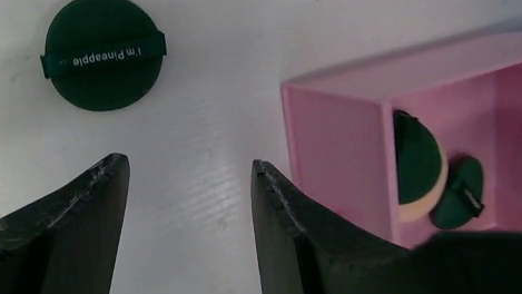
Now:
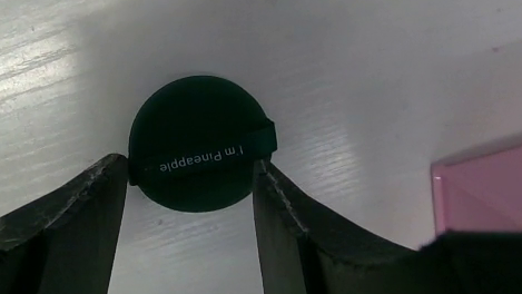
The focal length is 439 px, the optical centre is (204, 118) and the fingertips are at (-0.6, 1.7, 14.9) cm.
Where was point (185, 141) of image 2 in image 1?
[94, 41]
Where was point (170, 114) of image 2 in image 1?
[82, 19]
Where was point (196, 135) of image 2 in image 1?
[103, 37]
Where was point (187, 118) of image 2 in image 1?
[95, 23]
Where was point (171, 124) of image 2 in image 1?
[83, 27]
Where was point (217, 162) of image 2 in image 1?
[121, 60]
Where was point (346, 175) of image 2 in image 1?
[218, 91]
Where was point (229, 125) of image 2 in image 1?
[129, 31]
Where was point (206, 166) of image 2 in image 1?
[111, 63]
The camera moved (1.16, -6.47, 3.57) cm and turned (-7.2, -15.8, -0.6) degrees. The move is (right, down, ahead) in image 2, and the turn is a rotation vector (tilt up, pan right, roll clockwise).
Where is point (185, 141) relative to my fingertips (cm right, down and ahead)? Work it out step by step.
Same point in image 1: (94, 41)
Lens distortion: small
Corrected for the turn = (94, 41) rotated by (7.2, 15.8, 0.6) degrees = (217, -15)
Parallax in y = -15 − 141 = -156 px
Pixels from centre = -15 − 118 = -133 px
Depth = (focal length × move down − pixels from centre × move ahead) / parallax = (439 × (-6.47) − (-133) × 3.57) / (-156) = (-2840.33 − (-474.81)) / (-156) = -2365.52 / (-156) = 15.2 cm
Right of the camera = (x − centre x) × depth / focal length = (185 − 204) × 15.2 / 439 = -0.7 cm
Down from the camera = (y − centre y) × depth / focal length = (141 − 118) × 15.2 / 439 = 0.8 cm
Offset = (right, down, depth) − fingertips = (-0.7, 0.8, 15.2) − (-0.6, 1.7, 14.9) = (-0.1, -0.9, 0.3) cm
Between the fingers? maybe
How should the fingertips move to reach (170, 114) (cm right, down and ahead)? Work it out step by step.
Same point in image 1: (82, 19)
Lens distortion: small
Corrected for the turn = (82, 19) rotated by (7.2, 15.8, 0.6) degrees = (205, -37)
Parallax in y = -37 − 114 = -151 px
Pixels from centre = -37 − 118 = -155 px
Depth = (focal length × move down − pixels from centre × move ahead) / parallax = (439 × (-6.47) − (-155) × 3.57) / (-151) = (-2840.33 − (-553.35)) / (-151) = -2286.98 / (-151) = 15.1 cm
Right of the camera = (x − centre x) × depth / focal length = (170 − 204) × 15.1 / 439 = -1.2 cm
Down from the camera = (y − centre y) × depth / focal length = (114 − 118) × 15.1 / 439 = -0.1 cm
Offset = (right, down, depth) − fingertips = (-1.2, -0.1, 15.1) − (-0.6, 1.7, 14.9) = (-0.6, -1.8, 0.2) cm
Between the fingers? no
